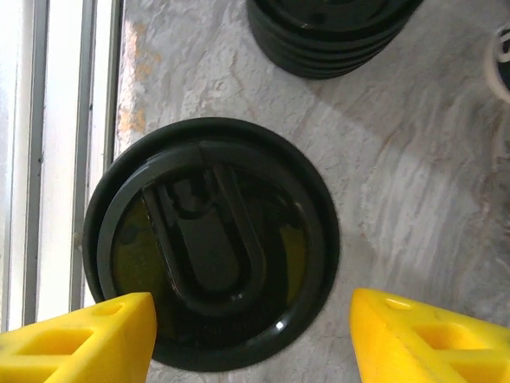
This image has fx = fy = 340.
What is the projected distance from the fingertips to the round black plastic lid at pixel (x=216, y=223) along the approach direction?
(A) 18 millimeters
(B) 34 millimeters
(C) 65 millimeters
(A)
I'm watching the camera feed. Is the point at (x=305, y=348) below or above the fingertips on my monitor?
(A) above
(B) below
(B)
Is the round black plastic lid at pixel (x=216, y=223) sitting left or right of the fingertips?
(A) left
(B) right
(A)
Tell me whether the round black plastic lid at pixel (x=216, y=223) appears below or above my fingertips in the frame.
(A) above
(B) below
(A)
